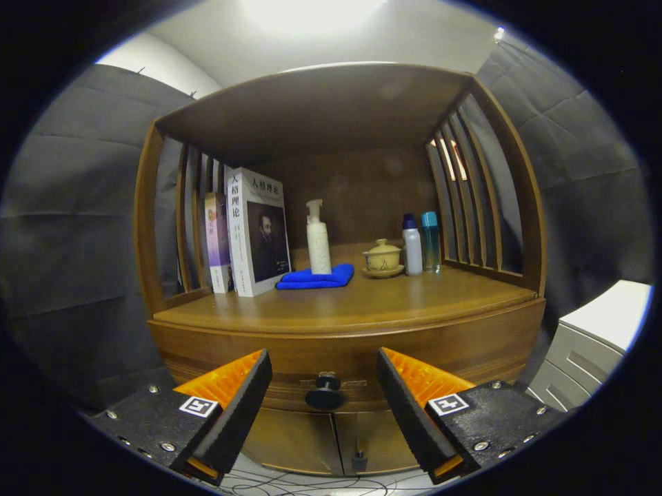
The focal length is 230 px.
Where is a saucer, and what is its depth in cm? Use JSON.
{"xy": [378, 274], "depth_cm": 43.5}
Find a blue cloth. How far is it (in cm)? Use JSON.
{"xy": [302, 280], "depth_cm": 42.8}
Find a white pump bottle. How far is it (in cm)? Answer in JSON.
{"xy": [317, 231], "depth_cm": 46.9}
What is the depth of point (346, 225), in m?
0.570
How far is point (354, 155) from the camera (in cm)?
55.3
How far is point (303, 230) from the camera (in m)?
0.582
